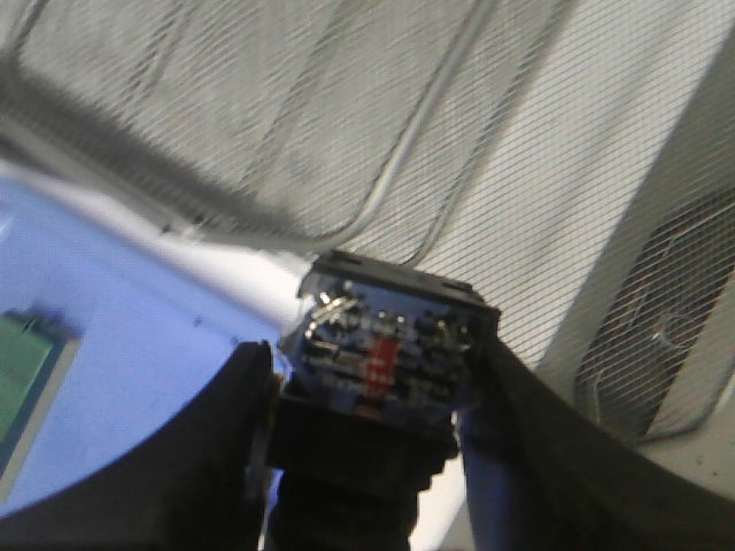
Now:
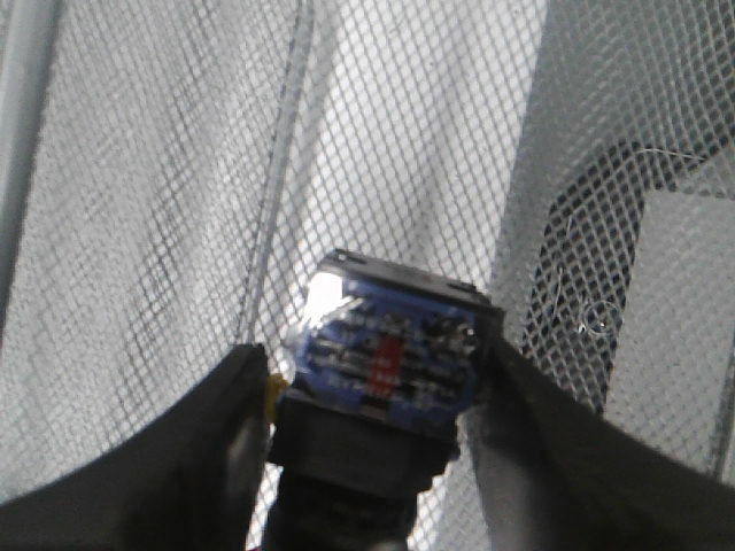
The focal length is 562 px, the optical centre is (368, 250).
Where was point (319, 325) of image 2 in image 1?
moved
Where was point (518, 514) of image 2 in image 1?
on the gripper
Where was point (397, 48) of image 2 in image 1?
out of view
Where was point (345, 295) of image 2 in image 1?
moved
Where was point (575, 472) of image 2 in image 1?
on the gripper
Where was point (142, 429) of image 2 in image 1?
on the gripper
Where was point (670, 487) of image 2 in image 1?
on the gripper
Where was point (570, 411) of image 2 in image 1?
on the gripper
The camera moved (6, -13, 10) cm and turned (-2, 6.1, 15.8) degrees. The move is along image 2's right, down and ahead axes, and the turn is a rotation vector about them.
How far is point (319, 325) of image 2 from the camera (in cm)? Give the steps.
Same point in image 1: it moved, so can't triangulate
Depth ≈ 10.3 cm
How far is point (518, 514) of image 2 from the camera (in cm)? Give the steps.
Same point in image 1: it moves with the camera, so can't triangulate
Depth ≈ 8.8 cm
